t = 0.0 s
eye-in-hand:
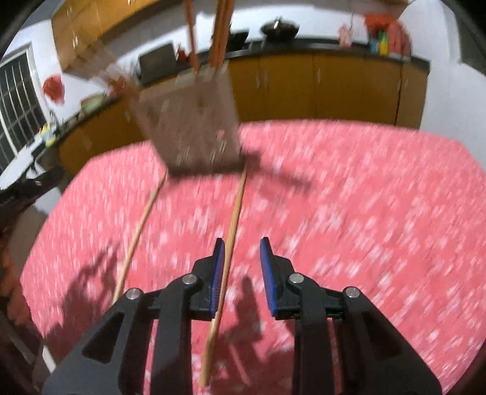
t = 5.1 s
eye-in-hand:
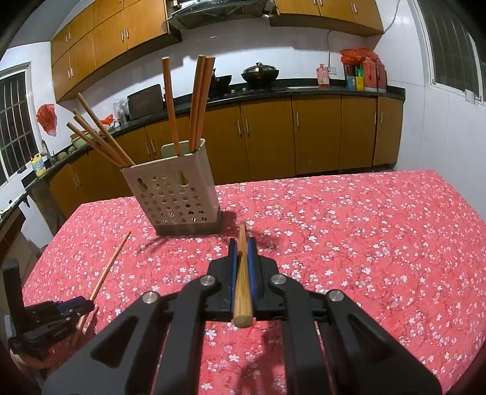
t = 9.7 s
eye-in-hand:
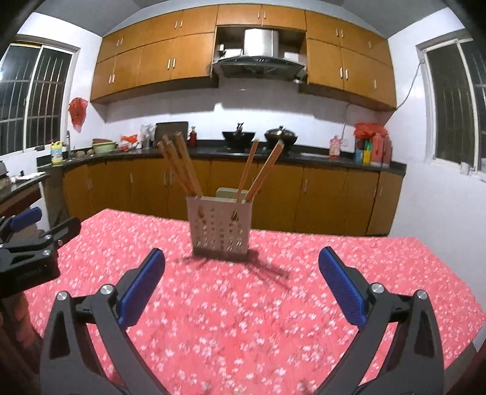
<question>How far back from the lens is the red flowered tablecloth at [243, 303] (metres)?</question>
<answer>0.283</answer>
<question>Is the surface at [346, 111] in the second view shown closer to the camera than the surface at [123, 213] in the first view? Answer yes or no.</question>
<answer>No</answer>
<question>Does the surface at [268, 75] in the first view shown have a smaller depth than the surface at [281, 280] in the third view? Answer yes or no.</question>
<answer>No</answer>
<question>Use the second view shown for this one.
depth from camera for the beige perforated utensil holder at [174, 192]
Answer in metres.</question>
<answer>0.265</answer>
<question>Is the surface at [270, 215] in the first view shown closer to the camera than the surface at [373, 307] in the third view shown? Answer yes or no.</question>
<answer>No</answer>
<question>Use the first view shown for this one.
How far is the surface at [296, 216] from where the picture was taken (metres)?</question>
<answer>0.199</answer>
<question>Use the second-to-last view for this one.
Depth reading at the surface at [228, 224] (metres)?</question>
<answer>0.324</answer>
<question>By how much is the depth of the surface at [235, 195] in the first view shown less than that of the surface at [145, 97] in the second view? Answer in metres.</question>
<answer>1.337</answer>
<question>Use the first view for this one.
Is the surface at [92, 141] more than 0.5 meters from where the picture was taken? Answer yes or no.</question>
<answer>Yes</answer>
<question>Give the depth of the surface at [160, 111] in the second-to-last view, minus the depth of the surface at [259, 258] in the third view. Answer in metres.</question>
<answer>1.100</answer>
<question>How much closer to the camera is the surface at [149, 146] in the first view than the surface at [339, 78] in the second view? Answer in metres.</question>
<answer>1.099</answer>
